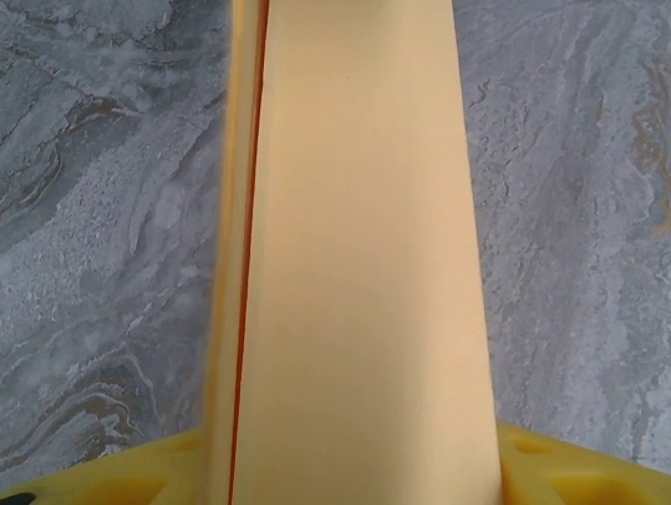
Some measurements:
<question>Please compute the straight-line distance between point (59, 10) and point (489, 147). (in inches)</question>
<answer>11.2 in</answer>
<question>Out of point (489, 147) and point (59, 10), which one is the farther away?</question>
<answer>point (59, 10)</answer>
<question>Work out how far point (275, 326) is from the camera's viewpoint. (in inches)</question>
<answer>2.6 in</answer>
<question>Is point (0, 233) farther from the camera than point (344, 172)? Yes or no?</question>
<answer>yes</answer>
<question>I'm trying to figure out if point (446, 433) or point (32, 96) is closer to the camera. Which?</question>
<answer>point (446, 433)</answer>
